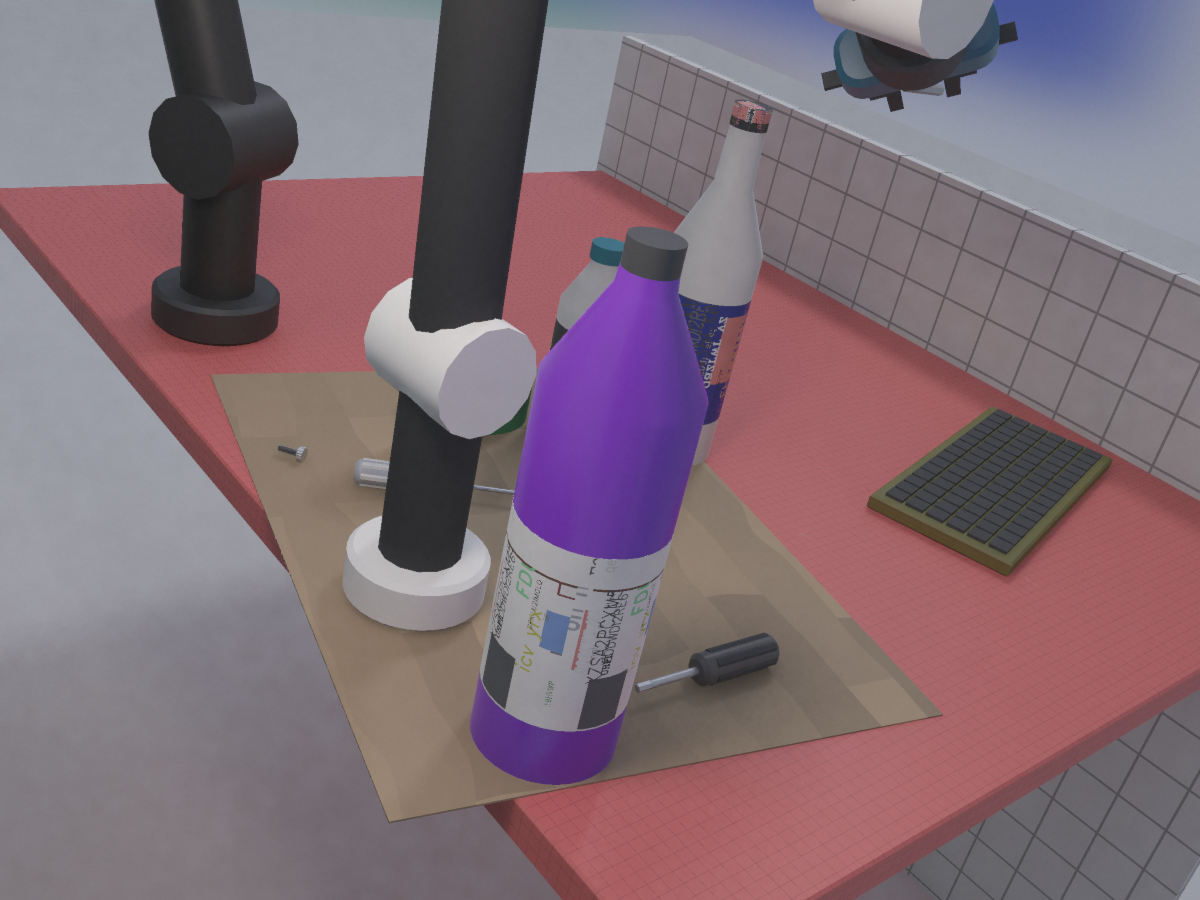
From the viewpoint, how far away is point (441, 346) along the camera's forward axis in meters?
0.705

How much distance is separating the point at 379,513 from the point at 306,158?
116.51 inches

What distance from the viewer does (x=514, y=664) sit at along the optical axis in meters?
0.669

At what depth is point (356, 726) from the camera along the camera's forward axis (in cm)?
70.8

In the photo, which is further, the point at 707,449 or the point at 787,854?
the point at 707,449

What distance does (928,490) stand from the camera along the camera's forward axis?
1079 millimetres

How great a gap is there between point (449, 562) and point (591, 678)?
0.170 metres

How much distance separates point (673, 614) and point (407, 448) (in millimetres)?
234

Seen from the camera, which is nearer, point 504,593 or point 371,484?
point 504,593

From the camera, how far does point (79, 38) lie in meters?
4.288

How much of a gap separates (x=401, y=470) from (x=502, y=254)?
15.4 centimetres

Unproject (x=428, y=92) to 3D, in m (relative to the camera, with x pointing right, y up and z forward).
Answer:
(-0.637, 1.328, 4.599)

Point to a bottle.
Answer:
[591, 523]

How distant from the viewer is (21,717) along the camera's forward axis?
1.518m

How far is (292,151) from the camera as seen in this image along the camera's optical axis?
1.075m

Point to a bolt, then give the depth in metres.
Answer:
(297,453), 0.937 metres

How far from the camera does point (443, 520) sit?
775 mm

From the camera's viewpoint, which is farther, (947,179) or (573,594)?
(947,179)

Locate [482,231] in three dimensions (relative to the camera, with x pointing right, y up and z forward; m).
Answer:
(-0.065, 0.120, 0.683)
